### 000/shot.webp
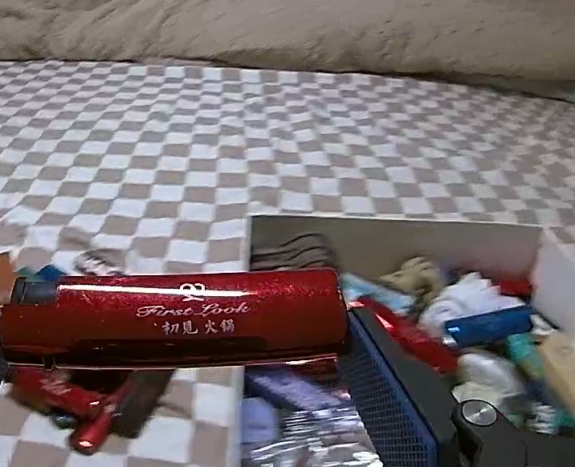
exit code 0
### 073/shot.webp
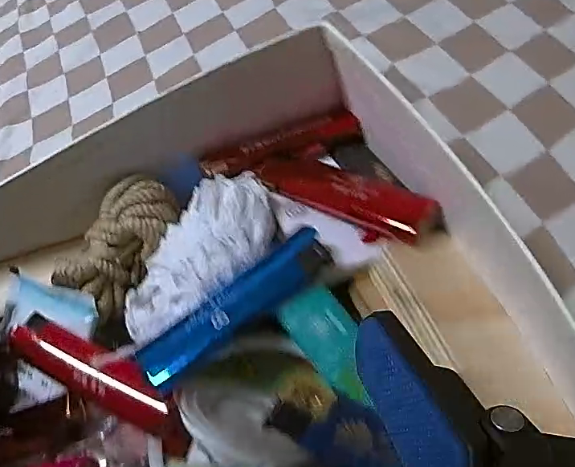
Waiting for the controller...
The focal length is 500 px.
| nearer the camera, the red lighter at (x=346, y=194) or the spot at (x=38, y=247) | the red lighter at (x=346, y=194) |
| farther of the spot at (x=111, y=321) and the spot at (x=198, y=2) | the spot at (x=198, y=2) |
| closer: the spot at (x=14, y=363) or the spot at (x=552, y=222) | the spot at (x=14, y=363) |
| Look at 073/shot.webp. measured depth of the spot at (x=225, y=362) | 17.5 cm |
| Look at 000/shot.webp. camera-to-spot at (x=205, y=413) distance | 33.4 cm |
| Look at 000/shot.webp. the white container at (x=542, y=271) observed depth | 38.7 cm |
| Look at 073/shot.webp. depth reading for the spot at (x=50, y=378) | 18.4 cm |
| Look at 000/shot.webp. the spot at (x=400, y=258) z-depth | 38.8 cm |
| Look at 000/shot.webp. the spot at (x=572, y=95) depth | 105.1 cm |
